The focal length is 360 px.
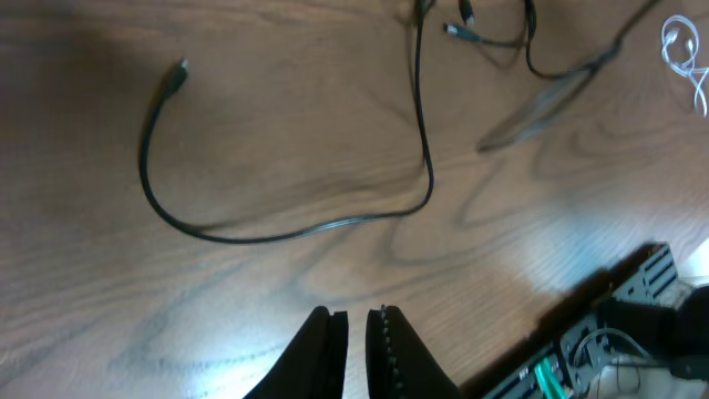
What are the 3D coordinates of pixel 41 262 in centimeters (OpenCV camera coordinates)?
(-19.7, 3.9, 22.2)

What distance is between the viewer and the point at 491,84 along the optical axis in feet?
1.401

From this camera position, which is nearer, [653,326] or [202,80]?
[202,80]

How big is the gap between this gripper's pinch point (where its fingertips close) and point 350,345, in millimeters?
233

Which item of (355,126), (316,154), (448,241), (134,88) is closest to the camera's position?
(134,88)

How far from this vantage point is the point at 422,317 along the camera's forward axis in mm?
346

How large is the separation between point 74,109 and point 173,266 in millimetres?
124

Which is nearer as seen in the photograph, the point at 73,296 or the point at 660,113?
the point at 73,296

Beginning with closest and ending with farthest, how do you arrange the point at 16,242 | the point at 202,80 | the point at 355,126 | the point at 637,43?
1. the point at 16,242
2. the point at 202,80
3. the point at 355,126
4. the point at 637,43

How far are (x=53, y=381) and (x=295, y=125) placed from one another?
0.779 ft

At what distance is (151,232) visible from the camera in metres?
0.251

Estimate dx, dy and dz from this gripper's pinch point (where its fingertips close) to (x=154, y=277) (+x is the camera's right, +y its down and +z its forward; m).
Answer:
(-0.140, 0.020, 0.154)

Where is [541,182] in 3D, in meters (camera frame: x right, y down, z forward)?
(0.230, -0.022, 0.448)

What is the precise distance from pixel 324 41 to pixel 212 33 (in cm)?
9.8

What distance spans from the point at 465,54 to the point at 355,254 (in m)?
0.267

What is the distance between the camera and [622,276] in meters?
0.485

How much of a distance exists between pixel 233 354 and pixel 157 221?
0.367 feet

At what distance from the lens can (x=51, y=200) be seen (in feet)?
0.746

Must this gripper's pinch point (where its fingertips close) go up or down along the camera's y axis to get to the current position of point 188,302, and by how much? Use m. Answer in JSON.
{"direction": "down", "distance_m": 0.039}

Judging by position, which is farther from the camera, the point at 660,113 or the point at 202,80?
the point at 660,113

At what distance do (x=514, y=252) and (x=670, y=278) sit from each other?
0.310m

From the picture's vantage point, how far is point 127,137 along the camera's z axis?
0.823ft

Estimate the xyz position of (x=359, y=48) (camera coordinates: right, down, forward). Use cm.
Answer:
(0.2, -14.7, 34.7)

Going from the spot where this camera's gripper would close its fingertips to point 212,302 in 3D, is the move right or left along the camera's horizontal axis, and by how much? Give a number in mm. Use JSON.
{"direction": "left", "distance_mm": 106}

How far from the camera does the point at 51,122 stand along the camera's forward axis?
0.761 ft

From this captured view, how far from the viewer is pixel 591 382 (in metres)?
0.413

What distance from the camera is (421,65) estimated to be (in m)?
0.381
